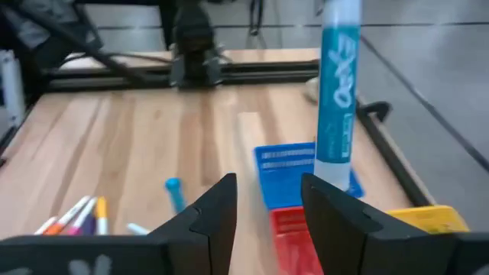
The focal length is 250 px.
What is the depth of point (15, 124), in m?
0.501
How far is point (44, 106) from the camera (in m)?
0.547
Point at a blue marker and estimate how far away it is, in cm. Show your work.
Position in the image: (338, 124)
Opposite edges: (320, 93), (355, 95)
Apparent size = √((355 − 320)² + (95 − 93)²) = 35 px
Real size ≈ 1.6 cm
Depth = focal length × real size ÷ apparent size = 250 × 1.6 ÷ 35 = 11.4 cm
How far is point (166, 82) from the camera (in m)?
0.602
